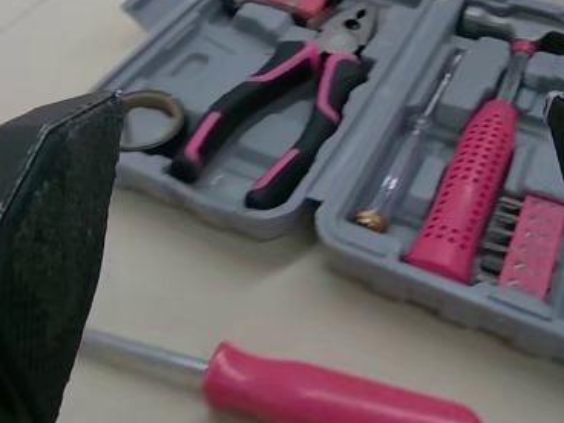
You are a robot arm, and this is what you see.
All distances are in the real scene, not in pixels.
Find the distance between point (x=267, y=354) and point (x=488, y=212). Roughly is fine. 99 mm
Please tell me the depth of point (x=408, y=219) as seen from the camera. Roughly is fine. 238 mm
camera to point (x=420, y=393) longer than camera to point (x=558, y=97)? Yep
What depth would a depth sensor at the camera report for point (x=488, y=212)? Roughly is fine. 231 mm
